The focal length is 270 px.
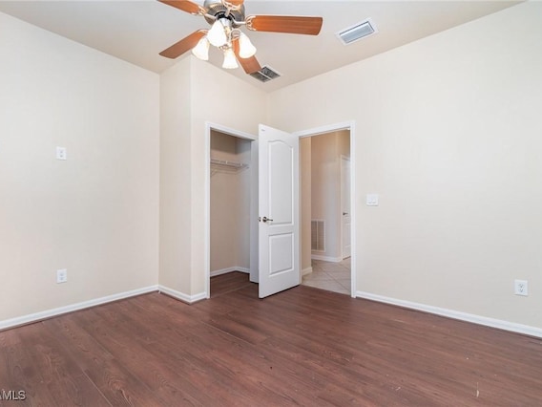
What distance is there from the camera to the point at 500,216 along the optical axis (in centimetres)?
250

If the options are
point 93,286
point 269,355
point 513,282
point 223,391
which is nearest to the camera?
point 223,391

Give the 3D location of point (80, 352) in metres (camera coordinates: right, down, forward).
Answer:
(-1.44, 1.12, 2.02)

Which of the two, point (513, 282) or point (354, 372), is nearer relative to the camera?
point (354, 372)

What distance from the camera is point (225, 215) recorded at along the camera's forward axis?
4539 mm

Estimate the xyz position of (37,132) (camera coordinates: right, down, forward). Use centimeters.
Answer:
(-226, -69, 257)

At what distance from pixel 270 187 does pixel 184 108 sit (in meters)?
1.40

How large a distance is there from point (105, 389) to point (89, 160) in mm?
2294

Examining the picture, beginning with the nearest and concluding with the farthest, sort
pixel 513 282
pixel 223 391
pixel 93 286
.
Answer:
pixel 223 391 < pixel 513 282 < pixel 93 286

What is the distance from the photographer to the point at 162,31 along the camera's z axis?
2663mm

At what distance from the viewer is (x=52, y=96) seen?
267 cm

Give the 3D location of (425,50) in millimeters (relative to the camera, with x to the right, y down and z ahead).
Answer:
(1614, -1607, 2872)

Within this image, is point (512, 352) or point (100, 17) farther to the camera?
point (100, 17)

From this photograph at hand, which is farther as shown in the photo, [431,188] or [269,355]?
[431,188]

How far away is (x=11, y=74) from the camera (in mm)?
2433

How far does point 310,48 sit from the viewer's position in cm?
300

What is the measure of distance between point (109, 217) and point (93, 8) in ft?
6.70

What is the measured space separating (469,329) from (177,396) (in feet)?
8.20

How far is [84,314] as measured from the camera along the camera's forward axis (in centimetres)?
271

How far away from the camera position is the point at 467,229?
265 centimetres

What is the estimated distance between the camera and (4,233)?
7.83 ft

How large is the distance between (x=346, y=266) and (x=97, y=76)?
472 centimetres

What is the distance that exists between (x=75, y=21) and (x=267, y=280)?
331 centimetres
